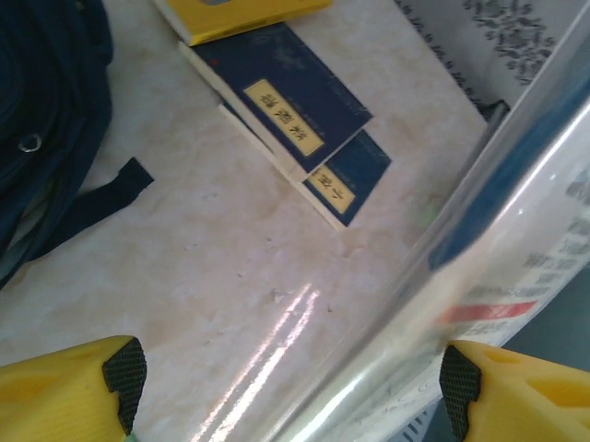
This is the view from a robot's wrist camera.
[request] Coming at the yellow book at column 199, row 20 from the side nearest the gripper: is that from the left or right in the image?
[reply] right
[request] Would panning the wrist camera slightly left bring the bag at column 56, row 43 nearer the image centre?
[reply] yes
[request] After mirroring the image top-to-bottom, on which side of the gripper, right or left, would the yellow book at column 199, row 20 sit?
[reply] left
